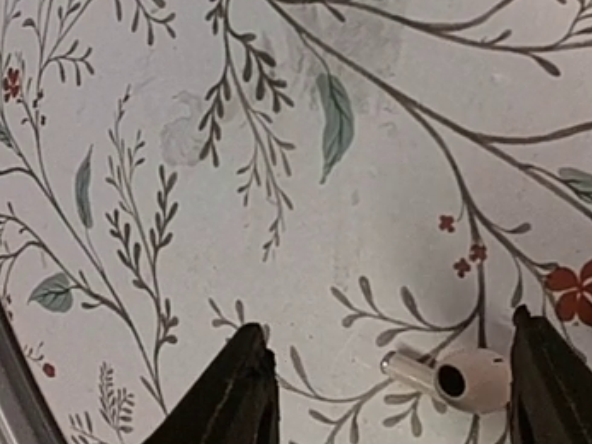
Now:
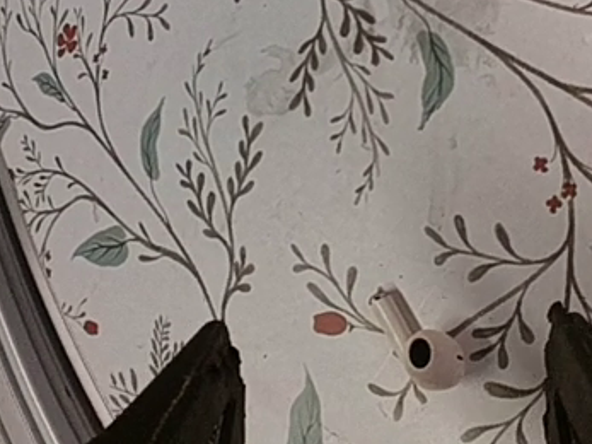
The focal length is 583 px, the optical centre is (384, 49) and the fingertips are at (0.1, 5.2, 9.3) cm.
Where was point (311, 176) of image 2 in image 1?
[222, 230]
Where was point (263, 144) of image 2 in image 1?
[178, 195]
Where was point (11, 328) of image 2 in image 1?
out of view
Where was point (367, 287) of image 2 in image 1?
[280, 346]
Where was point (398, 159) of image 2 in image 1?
[301, 214]
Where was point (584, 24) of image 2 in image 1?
[493, 61]
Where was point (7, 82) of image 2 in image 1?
out of view
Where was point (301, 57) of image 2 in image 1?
[208, 103]
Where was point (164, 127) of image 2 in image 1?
[94, 175]
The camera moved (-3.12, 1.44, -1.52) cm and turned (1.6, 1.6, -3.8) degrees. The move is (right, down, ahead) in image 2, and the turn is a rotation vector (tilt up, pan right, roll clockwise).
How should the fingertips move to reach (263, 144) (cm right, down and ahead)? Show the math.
In image 1: (178, 195)
Lens distortion: too large to triangulate
Depth by eye ≈ 17.3 cm
Right of the camera = (x - centre x) × depth / focal length = (263 - 384) × 17.3 / 583 = -3.6 cm
Down from the camera = (y - centre y) × depth / focal length = (144 - 49) × 17.3 / 583 = 2.8 cm
From the fingertips = (right, down, depth) - fingertips = (-3.6, 2.8, 17.3) - (0.1, 5.2, 9.3) = (-3.7, -2.4, 8.0) cm
Between the fingers? no
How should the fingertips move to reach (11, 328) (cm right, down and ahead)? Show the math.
In image 1: out of view, so can't triangulate
Depth by eye ≈ 20.1 cm
Right of the camera ≈ -16.6 cm
Down from the camera ≈ 12.4 cm
From the fingertips = (right, down, depth) - fingertips = (-16.6, 12.4, 20.1) - (0.1, 5.2, 9.3) = (-16.7, 7.2, 10.8) cm
Between the fingers? no
